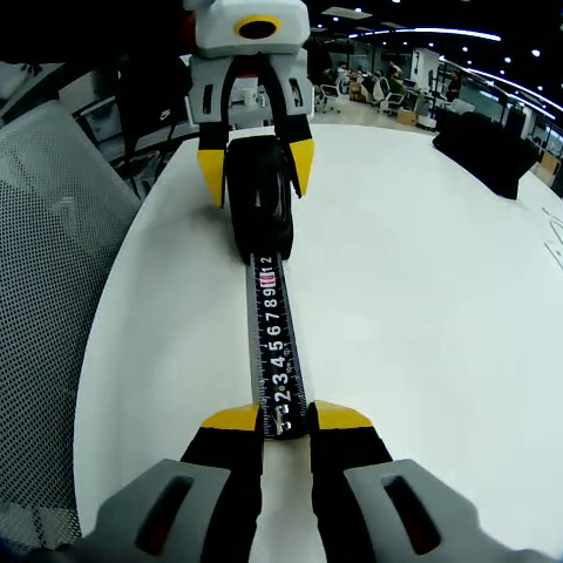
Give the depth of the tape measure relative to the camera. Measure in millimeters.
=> 137
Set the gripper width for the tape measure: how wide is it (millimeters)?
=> 25
